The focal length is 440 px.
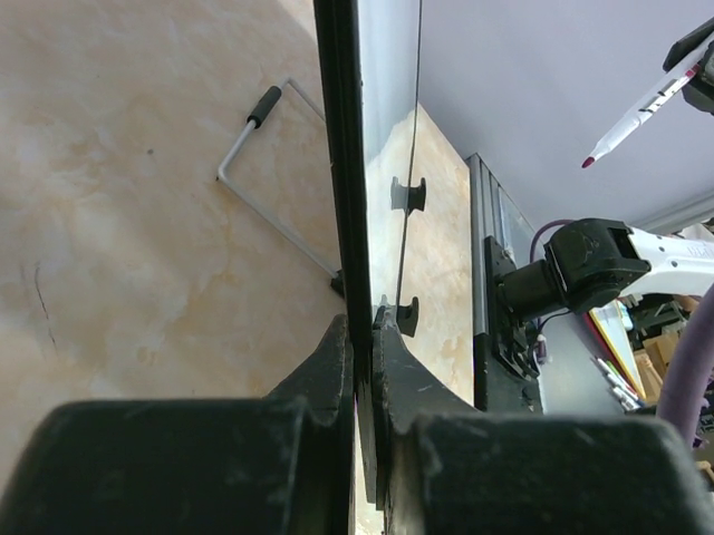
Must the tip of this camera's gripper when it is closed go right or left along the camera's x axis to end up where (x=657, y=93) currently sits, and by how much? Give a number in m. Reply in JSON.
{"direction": "right", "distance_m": 0.150}

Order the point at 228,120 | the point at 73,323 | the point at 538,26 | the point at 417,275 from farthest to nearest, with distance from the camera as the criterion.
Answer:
the point at 538,26, the point at 417,275, the point at 228,120, the point at 73,323

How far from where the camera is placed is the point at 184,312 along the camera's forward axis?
0.207 meters

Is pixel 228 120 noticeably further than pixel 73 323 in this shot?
Yes

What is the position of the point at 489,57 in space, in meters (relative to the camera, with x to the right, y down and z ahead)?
(0.185, -0.309, 0.633)

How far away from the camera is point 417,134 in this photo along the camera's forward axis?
22.39 inches

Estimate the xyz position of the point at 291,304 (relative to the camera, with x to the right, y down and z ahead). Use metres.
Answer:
(-0.043, 0.022, 0.263)

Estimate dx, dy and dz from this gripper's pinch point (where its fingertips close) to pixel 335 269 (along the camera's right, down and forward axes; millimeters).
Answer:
(-21, -18, 163)

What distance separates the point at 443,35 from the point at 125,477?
0.699 m

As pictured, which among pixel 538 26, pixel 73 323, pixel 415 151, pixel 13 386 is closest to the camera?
pixel 13 386

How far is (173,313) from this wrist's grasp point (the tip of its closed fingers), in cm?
10.4

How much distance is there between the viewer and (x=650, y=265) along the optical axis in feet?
1.440

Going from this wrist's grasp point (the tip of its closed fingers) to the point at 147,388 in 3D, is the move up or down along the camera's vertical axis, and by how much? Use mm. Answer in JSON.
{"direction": "down", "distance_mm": 31}

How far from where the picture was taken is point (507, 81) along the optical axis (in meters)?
0.654

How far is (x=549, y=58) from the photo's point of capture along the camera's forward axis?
2.043 feet

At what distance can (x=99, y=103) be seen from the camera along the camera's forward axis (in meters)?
0.218

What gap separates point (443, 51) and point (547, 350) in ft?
1.483

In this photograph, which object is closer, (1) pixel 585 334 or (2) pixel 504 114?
(2) pixel 504 114

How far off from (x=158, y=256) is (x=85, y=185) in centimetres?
4.4

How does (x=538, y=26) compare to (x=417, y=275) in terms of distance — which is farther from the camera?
(x=538, y=26)

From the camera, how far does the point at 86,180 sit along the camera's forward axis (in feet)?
0.643

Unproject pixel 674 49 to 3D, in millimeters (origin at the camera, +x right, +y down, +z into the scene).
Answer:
(163, -114, 225)

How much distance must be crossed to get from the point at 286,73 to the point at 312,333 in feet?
0.778

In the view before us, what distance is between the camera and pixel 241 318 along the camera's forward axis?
0.757ft

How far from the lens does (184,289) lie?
8.34 inches

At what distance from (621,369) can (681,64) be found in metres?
0.775

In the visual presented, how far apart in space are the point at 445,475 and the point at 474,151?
0.767m
